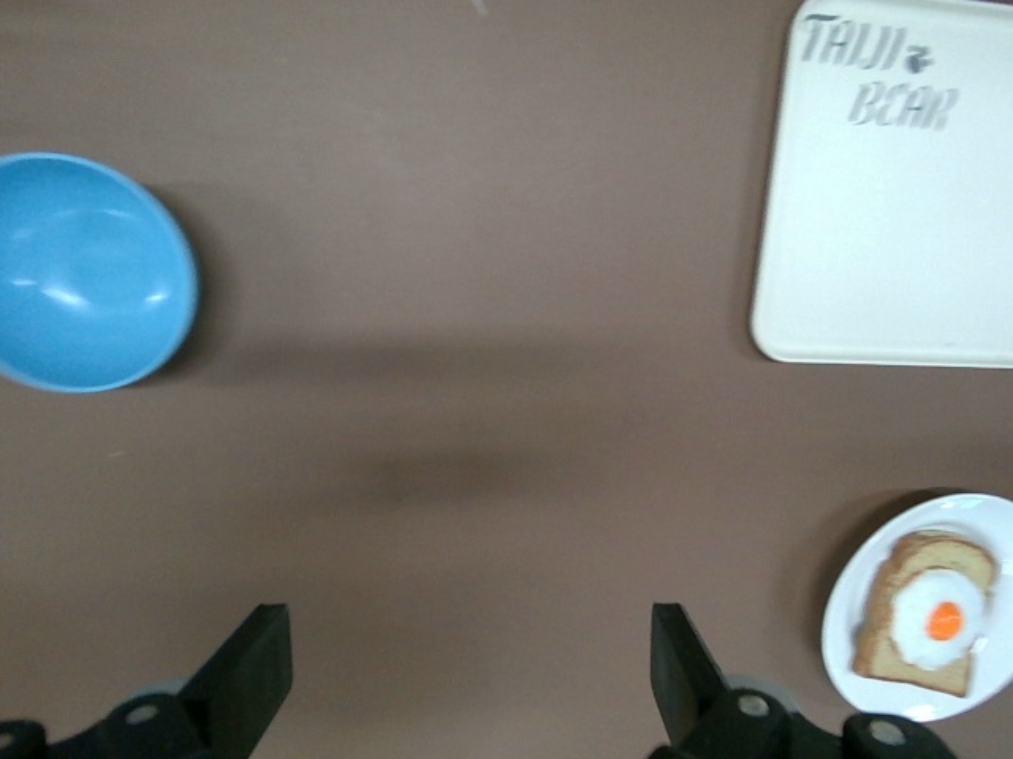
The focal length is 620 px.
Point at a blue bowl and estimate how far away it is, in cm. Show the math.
Location: (97, 260)
Opposite edges: (98, 165), (98, 389)
Size in pixels = 389 - 165 = 224 px
Physical size: about 13.1 cm
Distance = focal length * physical size / size in pixels = 620 * 13.1 / 224 = 36.3 cm
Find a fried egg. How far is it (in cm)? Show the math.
Location: (940, 607)
Opposite edges: (899, 654), (971, 581)
Size in pixels = sqrt((971 - 899)^2 + (654 - 581)^2) = 103 px
Physical size: about 9.0 cm
Distance = focal length * physical size / size in pixels = 620 * 9.0 / 103 = 54.2 cm
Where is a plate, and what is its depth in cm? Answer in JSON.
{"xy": [975, 514], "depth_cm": 52.0}
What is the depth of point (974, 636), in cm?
53.3
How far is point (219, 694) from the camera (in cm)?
11.4
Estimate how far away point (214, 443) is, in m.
0.430
